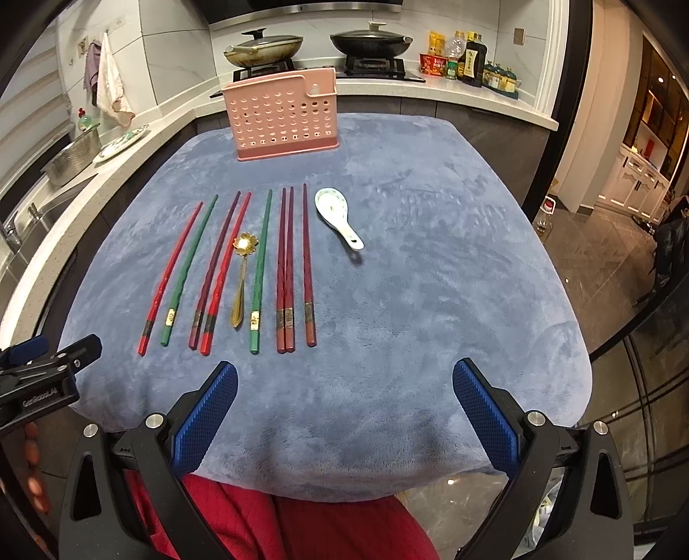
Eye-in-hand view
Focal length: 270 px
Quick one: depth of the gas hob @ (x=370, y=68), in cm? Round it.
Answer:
About 77 centimetres.
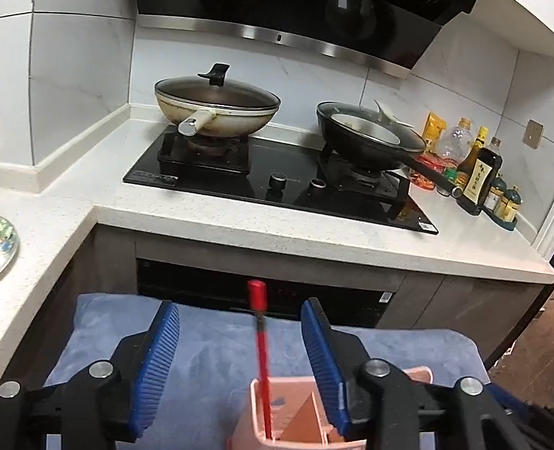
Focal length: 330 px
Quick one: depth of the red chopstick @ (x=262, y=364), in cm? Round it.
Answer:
About 24 centimetres.
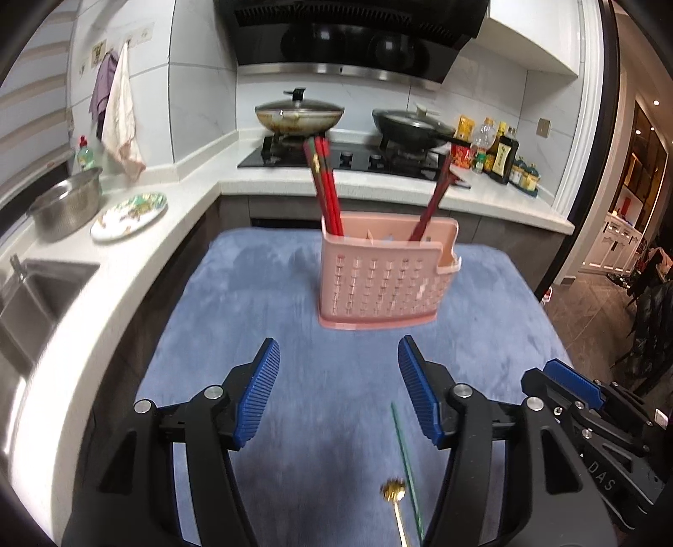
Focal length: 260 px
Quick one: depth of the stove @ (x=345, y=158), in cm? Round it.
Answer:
About 75 centimetres.
